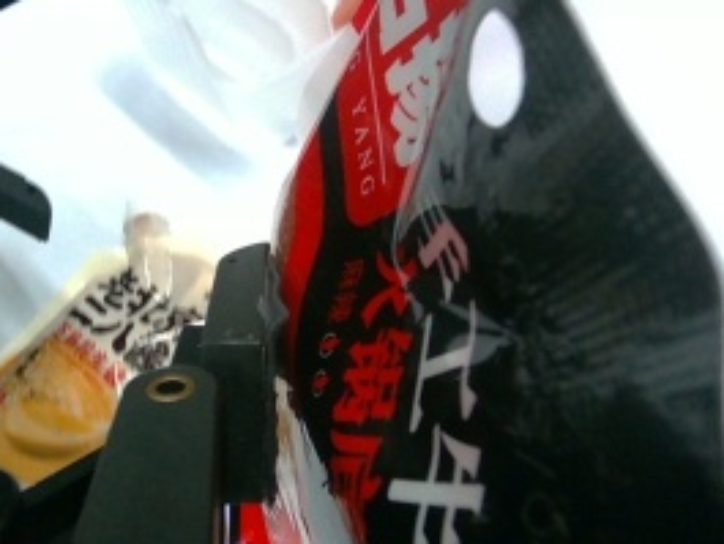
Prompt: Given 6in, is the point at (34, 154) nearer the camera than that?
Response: no

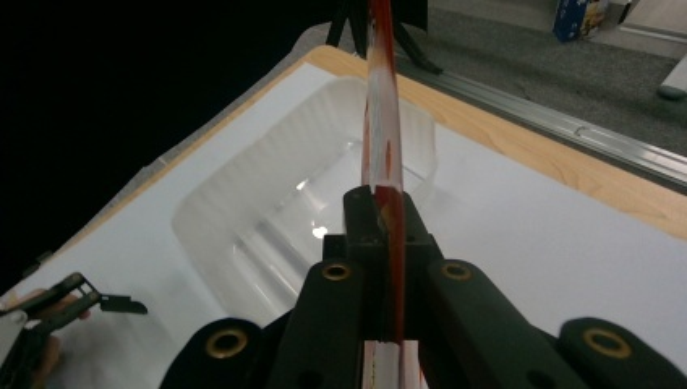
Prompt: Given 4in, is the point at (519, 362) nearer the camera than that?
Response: yes

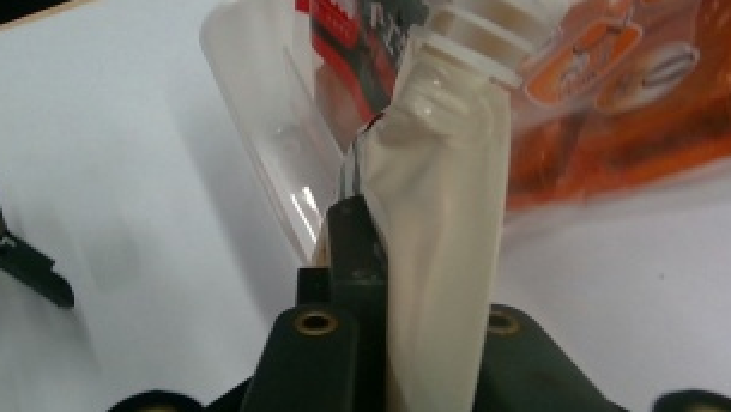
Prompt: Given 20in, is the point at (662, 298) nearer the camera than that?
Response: yes

